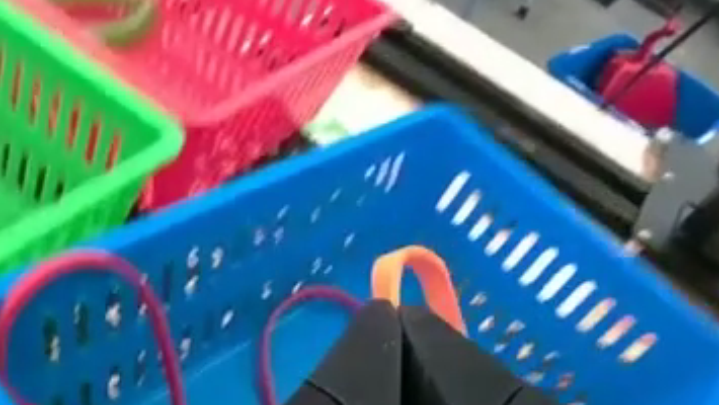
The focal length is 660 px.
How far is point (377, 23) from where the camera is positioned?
0.23 metres

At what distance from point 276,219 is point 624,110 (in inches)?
79.57

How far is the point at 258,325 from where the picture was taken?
7.37 inches

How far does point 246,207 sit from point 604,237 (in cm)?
10.2

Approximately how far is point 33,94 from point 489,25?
2749 mm

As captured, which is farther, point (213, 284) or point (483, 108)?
point (483, 108)

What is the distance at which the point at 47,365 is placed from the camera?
12.8 cm

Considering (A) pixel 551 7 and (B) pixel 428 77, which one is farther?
(A) pixel 551 7

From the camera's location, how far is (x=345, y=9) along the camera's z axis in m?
0.25

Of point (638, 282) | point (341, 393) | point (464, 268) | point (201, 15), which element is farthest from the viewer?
point (201, 15)

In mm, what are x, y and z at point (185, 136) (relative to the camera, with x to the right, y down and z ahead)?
(-44, -17, 165)

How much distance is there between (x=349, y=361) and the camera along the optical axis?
0.08 metres

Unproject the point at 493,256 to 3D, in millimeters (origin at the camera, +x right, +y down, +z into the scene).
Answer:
(41, 16, 201)

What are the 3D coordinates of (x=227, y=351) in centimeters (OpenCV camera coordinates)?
(-3.7, 4.1, 18.0)

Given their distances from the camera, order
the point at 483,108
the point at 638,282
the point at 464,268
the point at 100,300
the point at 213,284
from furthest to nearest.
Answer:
the point at 483,108 > the point at 464,268 > the point at 638,282 > the point at 213,284 > the point at 100,300

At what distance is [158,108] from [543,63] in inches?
105.07

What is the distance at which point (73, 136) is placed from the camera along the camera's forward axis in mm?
175

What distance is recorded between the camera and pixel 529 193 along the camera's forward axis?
0.629 feet

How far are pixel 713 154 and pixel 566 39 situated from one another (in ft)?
7.95

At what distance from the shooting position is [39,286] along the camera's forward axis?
115 millimetres

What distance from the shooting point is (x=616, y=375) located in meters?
0.19

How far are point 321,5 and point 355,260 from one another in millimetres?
103

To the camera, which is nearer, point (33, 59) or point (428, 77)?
point (33, 59)
